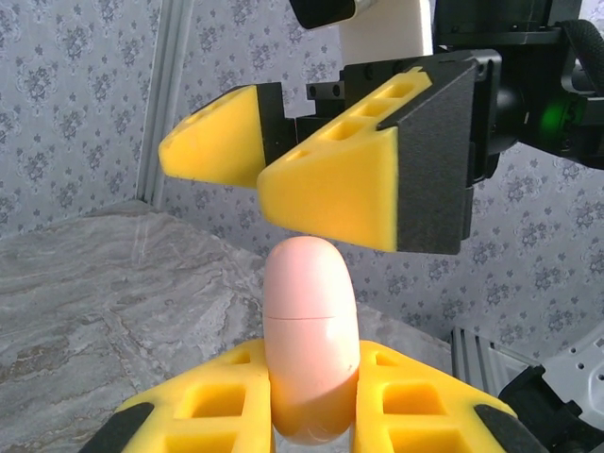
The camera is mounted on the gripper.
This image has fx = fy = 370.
- sensor-to-spot at 121,192 distance: 794 millimeters
- the spot at 580,47 vs the pink case seen at 310,330 closest: the pink case seen at 310,330
- sensor-to-spot at 474,20 distance: 189 millimeters
- farthest of the spot at 470,43 and the spot at 323,252: the spot at 470,43
- the spot at 175,354 depth from viewpoint: 465 millimeters
- the spot at 47,341 z-depth: 425 millimeters
